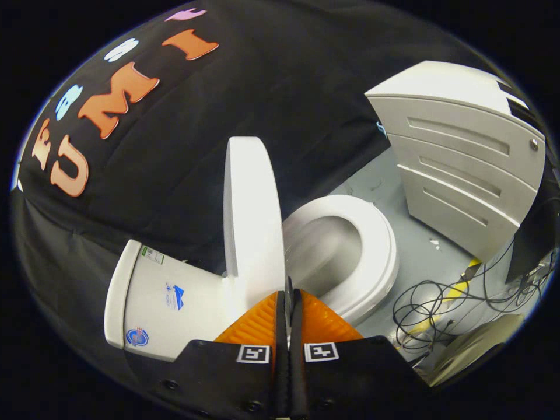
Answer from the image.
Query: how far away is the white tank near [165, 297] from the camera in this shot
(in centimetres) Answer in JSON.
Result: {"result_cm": 34.0}
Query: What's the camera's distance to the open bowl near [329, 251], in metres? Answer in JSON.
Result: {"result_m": 0.515}
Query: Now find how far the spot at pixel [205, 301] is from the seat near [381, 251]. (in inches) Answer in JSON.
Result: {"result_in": 16.8}
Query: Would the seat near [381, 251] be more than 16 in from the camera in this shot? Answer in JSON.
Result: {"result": false}
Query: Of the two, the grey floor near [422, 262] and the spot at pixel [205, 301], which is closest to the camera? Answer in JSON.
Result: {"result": "spot at pixel [205, 301]"}
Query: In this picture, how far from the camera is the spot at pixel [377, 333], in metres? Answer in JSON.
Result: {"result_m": 0.475}
